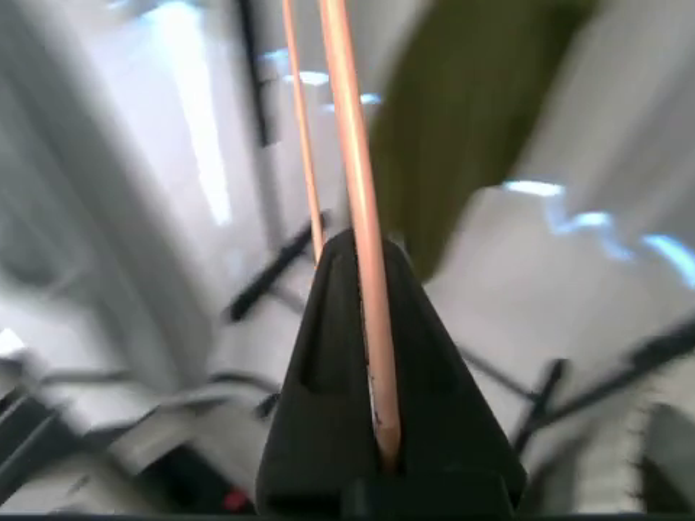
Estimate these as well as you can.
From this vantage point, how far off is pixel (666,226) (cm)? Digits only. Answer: 124.3
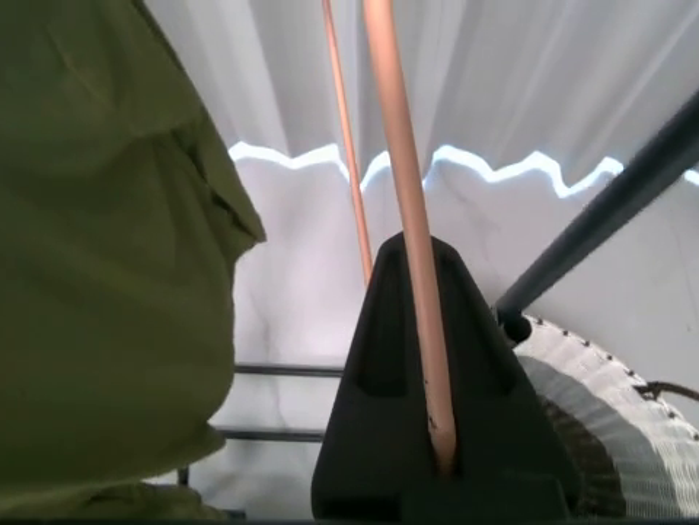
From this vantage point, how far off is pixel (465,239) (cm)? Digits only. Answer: 123.1
